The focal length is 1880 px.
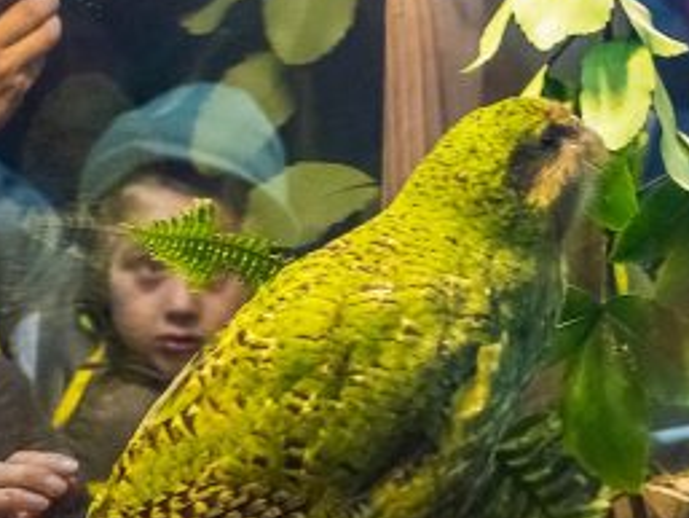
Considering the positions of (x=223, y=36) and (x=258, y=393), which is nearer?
(x=258, y=393)

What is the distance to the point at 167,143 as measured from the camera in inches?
87.9

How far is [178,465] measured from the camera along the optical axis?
1850mm

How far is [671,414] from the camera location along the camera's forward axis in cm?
262

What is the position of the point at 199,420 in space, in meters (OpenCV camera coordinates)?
(-0.14, 0.16, 1.86)

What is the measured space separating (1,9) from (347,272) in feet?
1.66

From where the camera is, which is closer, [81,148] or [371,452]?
[371,452]

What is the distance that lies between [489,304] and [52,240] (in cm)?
54

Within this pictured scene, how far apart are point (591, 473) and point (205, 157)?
600mm

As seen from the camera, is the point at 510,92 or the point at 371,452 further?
the point at 510,92

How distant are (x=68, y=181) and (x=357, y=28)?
43cm

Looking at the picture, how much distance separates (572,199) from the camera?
2.01 metres

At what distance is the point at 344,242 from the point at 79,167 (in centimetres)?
36

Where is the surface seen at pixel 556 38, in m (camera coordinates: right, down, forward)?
(0.24, -0.25, 2.10)

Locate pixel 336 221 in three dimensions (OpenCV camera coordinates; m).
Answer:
(-0.01, -0.05, 2.33)

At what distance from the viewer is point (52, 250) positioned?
7.06ft

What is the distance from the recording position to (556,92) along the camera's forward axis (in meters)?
2.30

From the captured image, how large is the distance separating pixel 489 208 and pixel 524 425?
1.40 feet

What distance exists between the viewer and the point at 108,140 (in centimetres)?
219

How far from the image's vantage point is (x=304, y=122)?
7.64ft

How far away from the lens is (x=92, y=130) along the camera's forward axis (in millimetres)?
2166
